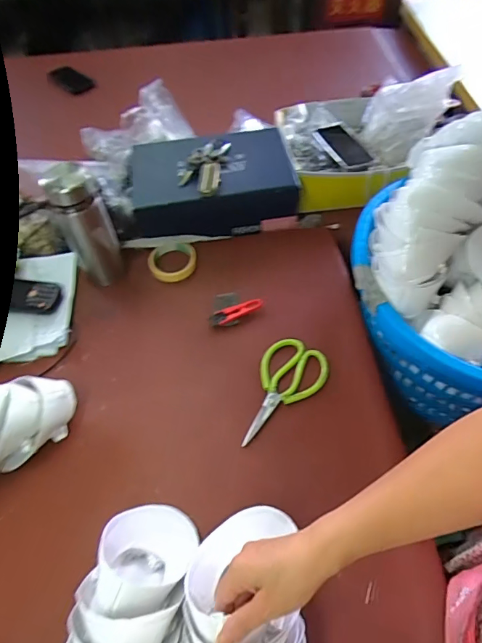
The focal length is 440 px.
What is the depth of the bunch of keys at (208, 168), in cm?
87.7
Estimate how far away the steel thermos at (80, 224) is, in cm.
78.5
